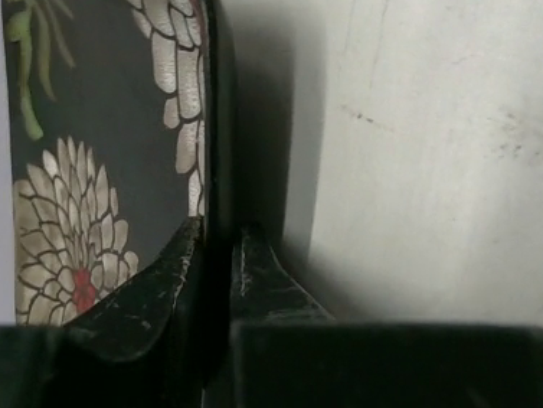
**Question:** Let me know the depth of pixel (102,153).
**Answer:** Depth: 0.153 meters.

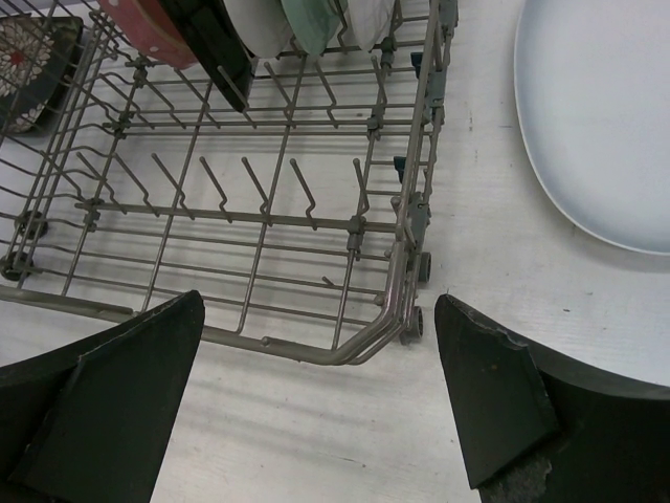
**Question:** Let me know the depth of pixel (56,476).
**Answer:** Depth: 0.073 meters.

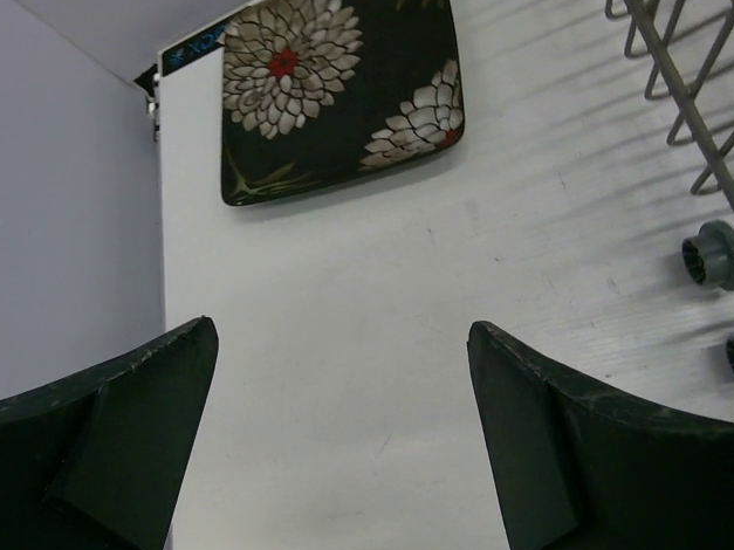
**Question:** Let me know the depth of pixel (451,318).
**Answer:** Depth: 0.290 meters.

